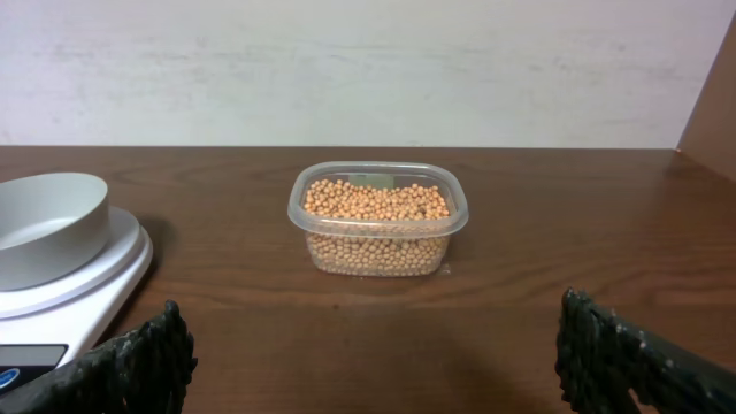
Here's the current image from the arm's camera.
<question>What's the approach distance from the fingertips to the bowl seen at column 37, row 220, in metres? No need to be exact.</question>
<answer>Approximately 0.23 m</answer>
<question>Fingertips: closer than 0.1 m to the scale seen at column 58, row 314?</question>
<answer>Nope</answer>
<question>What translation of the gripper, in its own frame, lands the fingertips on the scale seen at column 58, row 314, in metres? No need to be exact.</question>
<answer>0.24 m left, 0.12 m down, 0.15 m forward</answer>
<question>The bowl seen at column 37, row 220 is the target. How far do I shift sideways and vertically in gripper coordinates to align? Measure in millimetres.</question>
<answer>305 mm left, 84 mm down</answer>
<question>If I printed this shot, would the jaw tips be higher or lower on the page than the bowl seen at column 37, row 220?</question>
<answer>Lower</answer>
